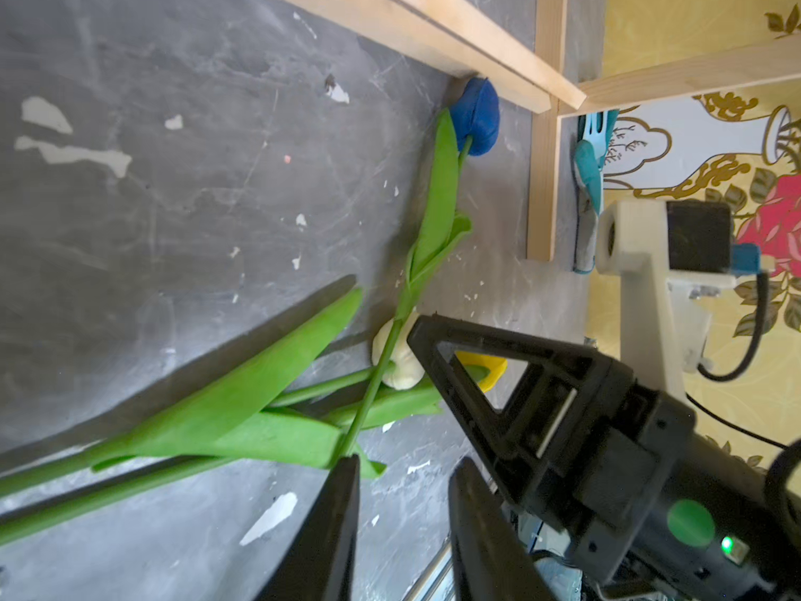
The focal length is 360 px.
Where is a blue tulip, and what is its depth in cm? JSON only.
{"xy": [476, 115], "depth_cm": 21.2}
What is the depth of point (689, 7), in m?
0.489
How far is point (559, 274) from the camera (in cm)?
44.9
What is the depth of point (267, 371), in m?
0.143
